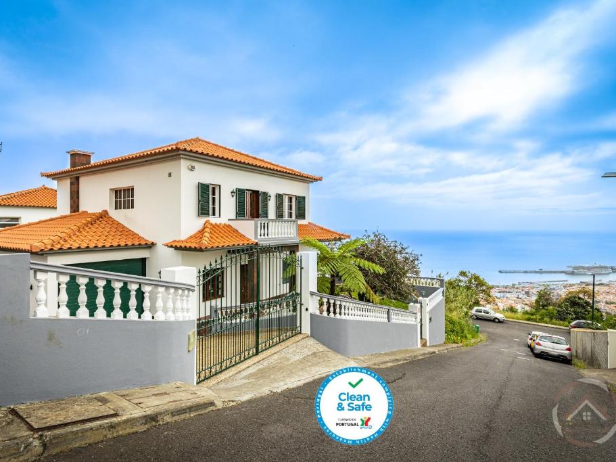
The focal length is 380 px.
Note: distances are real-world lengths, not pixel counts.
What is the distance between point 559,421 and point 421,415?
2.28 meters

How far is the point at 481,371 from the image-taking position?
1056 centimetres

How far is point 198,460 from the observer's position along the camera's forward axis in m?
3.86

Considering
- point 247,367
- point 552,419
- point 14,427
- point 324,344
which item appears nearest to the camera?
point 14,427

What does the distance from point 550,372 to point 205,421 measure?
39.8ft

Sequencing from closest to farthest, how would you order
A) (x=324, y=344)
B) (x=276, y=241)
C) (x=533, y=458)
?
(x=533, y=458) → (x=324, y=344) → (x=276, y=241)

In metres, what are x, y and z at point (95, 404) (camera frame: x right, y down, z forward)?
(-2.68, 2.18, 4.67)

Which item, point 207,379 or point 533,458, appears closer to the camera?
point 533,458

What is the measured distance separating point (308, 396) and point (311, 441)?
1809 mm

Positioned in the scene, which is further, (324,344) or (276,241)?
(276,241)

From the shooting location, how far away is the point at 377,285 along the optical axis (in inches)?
783

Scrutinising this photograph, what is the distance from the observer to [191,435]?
14.4 ft

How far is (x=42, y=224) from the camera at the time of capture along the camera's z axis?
1494cm

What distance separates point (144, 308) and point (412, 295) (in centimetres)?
1736

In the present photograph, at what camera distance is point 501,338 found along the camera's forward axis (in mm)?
27527

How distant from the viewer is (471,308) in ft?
138

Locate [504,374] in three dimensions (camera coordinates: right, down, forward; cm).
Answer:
(534, 391, 1058)

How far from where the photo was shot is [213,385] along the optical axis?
6.67m

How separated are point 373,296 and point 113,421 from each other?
41.6ft

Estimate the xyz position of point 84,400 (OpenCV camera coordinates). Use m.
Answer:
(-2.87, 2.18, 4.76)

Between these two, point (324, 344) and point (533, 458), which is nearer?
point (533, 458)

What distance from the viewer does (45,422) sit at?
160 inches

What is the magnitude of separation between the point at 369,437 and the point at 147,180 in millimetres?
12808
